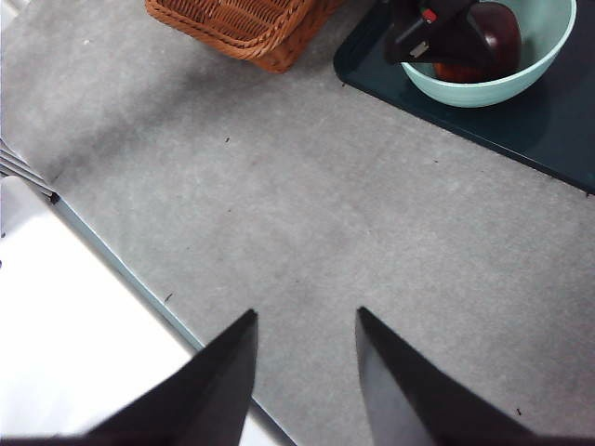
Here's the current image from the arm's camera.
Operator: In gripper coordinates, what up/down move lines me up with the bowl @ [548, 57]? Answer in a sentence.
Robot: The gripper's vertical error to the bowl @ [548, 57], expressed in its own frame, is 2.9 inches up.
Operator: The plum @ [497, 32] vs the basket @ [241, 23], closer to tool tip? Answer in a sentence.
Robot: Out of the plum @ [497, 32] and the basket @ [241, 23], the TCP is closer to the plum.
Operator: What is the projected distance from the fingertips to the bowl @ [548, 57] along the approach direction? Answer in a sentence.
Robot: The along-axis distance from the fingertips to the bowl @ [548, 57] works out to 7.0 inches.
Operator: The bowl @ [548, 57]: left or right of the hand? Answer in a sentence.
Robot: To reach the bowl @ [548, 57], the hand has to go right.
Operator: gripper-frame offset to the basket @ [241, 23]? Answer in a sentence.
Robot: Using the gripper's own axes, the move from the fingertips to the basket @ [241, 23] is 2.7 inches to the left, 4.2 inches up and 15.6 inches forward.
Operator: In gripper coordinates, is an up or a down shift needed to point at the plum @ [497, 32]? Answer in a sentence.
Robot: In the tool frame, the vertical direction toward the plum @ [497, 32] is up.
